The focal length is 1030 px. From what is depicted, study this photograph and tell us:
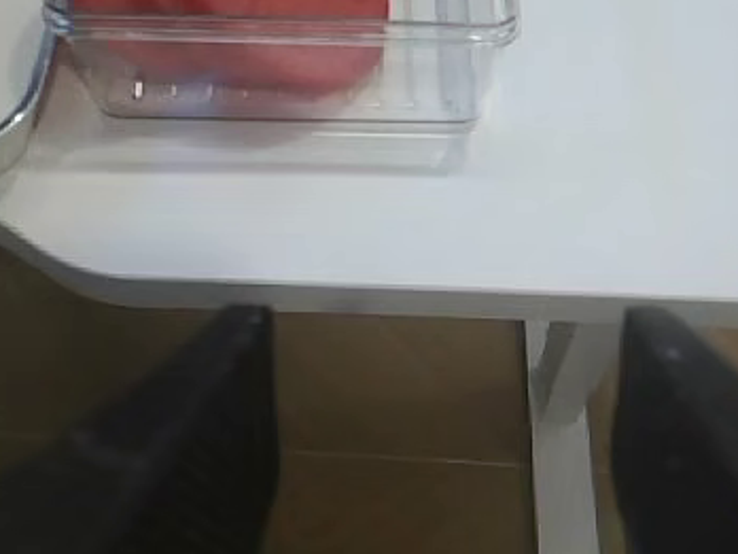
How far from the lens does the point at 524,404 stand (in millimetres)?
1088

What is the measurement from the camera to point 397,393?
1092mm

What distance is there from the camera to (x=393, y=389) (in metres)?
1.093

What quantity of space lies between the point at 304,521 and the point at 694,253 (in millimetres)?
778

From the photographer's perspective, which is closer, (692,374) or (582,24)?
(692,374)

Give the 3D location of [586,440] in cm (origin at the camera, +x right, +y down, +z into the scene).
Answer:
(21.8, 16.3, 104.7)

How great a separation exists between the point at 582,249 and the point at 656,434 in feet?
0.691

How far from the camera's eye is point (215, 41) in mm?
288

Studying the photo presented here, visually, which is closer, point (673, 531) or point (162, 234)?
point (673, 531)

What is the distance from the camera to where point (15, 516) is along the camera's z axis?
76mm

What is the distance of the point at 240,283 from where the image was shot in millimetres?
301

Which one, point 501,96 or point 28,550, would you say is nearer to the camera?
point 28,550

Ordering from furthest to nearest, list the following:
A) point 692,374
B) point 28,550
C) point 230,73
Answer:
point 230,73, point 692,374, point 28,550

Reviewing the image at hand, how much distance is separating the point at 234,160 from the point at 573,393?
727mm

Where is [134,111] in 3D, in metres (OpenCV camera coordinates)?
(-0.071, -0.050, 0.318)

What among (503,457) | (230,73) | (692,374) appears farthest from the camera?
(503,457)

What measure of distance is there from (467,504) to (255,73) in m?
0.800

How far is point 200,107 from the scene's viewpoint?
12.44 inches

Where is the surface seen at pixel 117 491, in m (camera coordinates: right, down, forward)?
(-0.018, 0.015, 0.080)

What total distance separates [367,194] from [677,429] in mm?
226

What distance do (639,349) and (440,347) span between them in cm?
101.2

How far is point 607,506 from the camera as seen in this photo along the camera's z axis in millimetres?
1025

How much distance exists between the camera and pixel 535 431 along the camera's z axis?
1.054 metres
